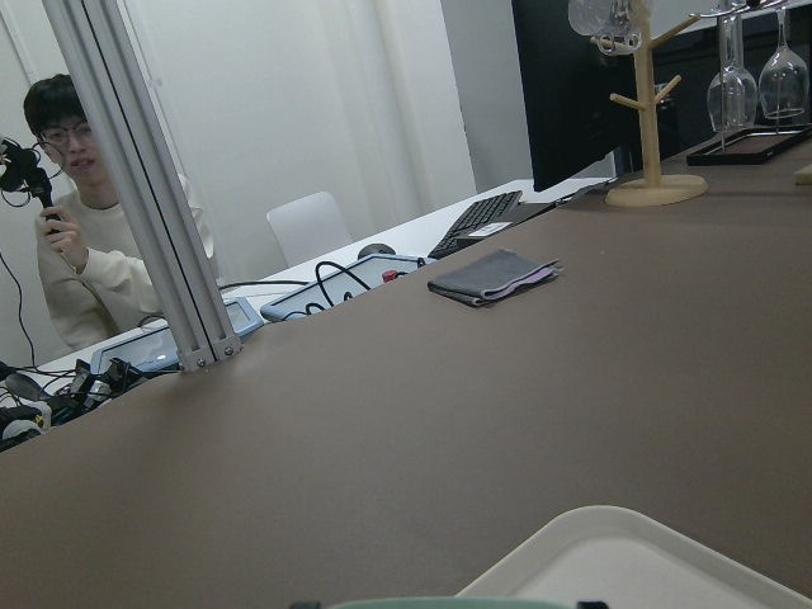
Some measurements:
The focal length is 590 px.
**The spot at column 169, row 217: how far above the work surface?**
0.172 m

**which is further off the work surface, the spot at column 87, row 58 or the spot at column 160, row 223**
The spot at column 87, row 58

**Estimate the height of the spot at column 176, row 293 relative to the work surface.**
0.092 m

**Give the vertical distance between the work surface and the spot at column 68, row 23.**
0.369 m

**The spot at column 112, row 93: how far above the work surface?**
0.301 m

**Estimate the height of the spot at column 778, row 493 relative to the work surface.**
0.000 m

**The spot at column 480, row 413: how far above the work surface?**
0.000 m

